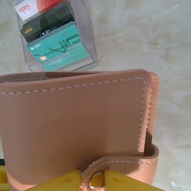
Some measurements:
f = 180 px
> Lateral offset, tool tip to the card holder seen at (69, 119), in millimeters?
left: 10 mm
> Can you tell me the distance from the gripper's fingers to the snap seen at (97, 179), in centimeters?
0.7 cm
